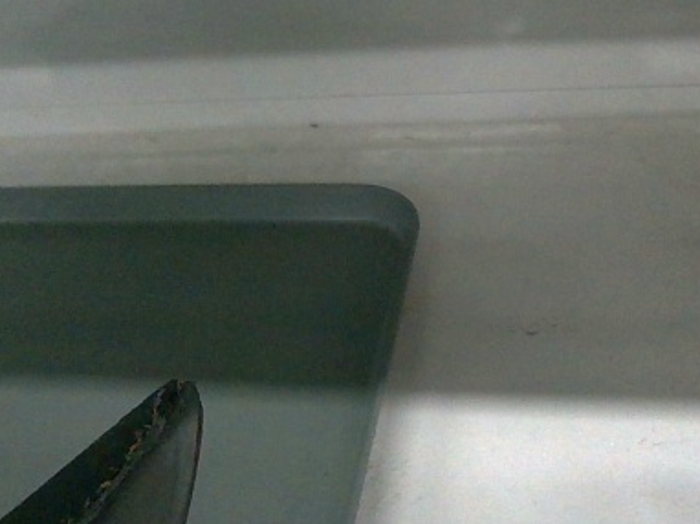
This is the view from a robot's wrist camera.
Tell me the distance from the camera to the surface at (32, 125).
A: 9.2 inches B: 19.8 inches
Answer: B
Depth of the surface at (90, 491) from the viewer?
A: 4.4 inches B: 3.1 inches
Answer: B
Checking: how far is the surface at (297, 152) from my camera right now?
A: 5.0 inches B: 9.3 inches C: 17.3 inches
Answer: C
Between the surface at (699, 345) and the surface at (391, 163), which is further from where the shot was taken?
A: the surface at (391, 163) B: the surface at (699, 345)
Answer: A
Which of the surface at (503, 521) and the surface at (623, 213) is at the greater distance from the camera?
A: the surface at (623, 213) B: the surface at (503, 521)
Answer: A
What's the 3D distance the surface at (503, 521) to the surface at (32, 125)?
A: 16.2 inches B: 9.2 inches
Answer: A
How long would a straight line from the surface at (391, 163) to the surface at (623, 213) be?
A: 3.6 inches B: 7.8 inches C: 2.4 inches D: 5.3 inches
Answer: D
